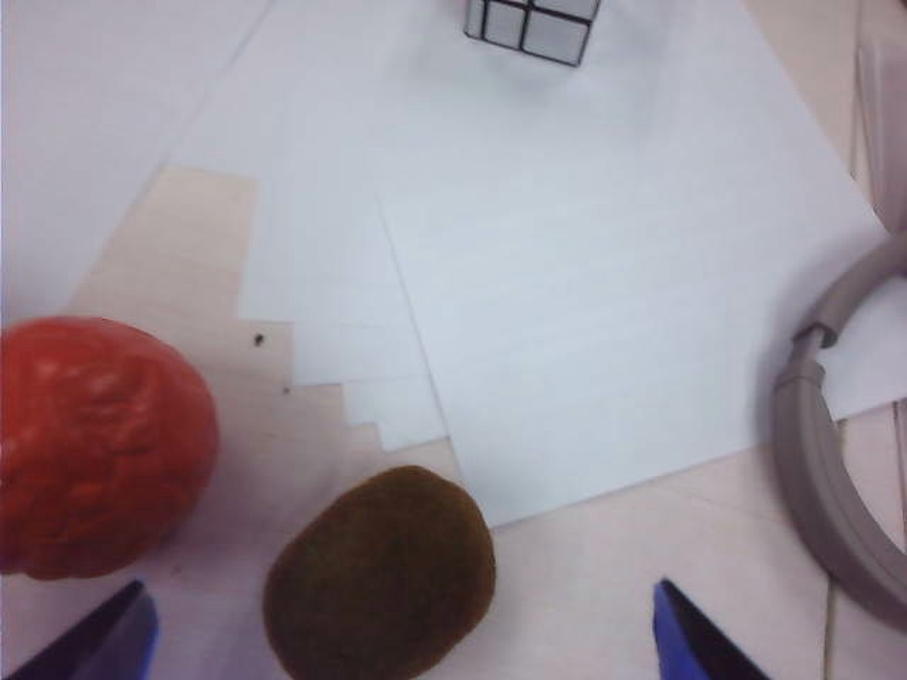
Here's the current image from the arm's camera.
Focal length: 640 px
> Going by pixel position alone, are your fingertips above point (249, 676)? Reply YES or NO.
YES
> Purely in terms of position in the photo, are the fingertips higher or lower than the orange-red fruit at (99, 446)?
Lower
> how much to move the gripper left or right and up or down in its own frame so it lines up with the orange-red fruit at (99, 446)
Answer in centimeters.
Left by 8.4 cm; down by 2.7 cm
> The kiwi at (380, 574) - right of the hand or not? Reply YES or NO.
NO
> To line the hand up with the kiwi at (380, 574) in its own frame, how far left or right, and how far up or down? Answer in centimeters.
Left by 1.4 cm; down by 6.6 cm
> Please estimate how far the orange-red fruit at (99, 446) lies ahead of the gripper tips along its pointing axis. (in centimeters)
6.1 cm
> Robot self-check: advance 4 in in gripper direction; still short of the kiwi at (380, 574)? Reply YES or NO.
NO
